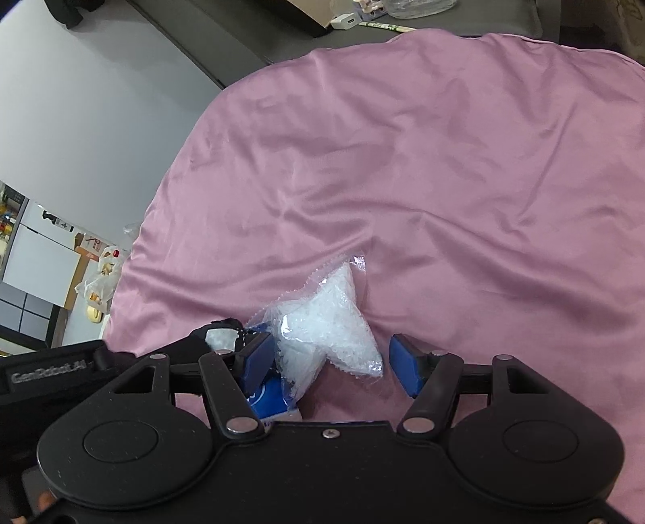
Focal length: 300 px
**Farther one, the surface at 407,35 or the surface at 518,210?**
the surface at 407,35

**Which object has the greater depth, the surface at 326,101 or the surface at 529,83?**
the surface at 326,101

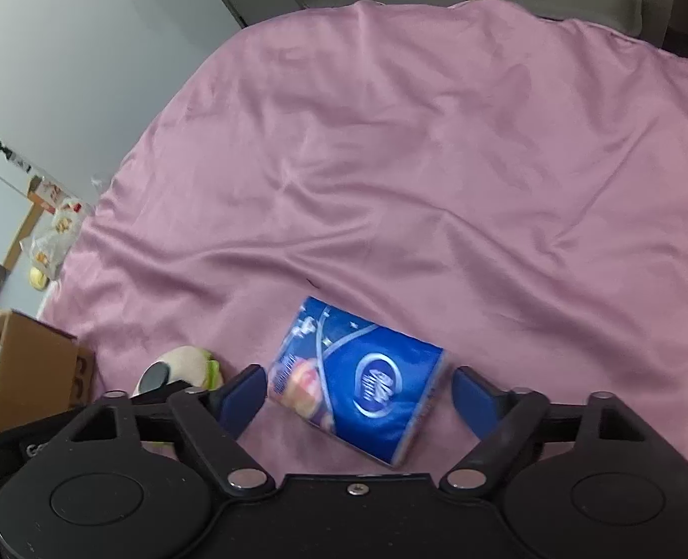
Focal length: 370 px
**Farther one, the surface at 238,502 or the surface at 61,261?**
the surface at 61,261

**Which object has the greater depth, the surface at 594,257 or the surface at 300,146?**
the surface at 300,146

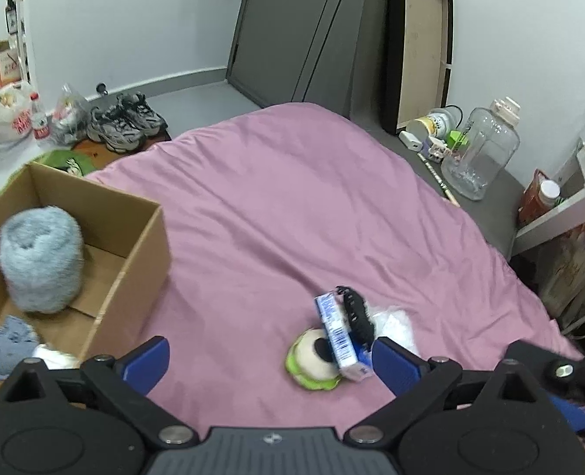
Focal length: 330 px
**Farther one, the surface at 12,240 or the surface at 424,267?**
the surface at 424,267

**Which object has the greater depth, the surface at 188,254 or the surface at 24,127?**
the surface at 24,127

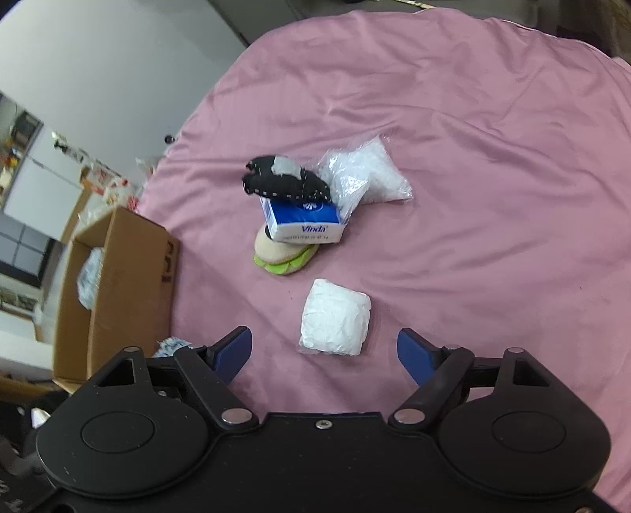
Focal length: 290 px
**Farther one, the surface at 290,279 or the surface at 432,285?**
the surface at 290,279

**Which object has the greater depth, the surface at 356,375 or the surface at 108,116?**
the surface at 108,116

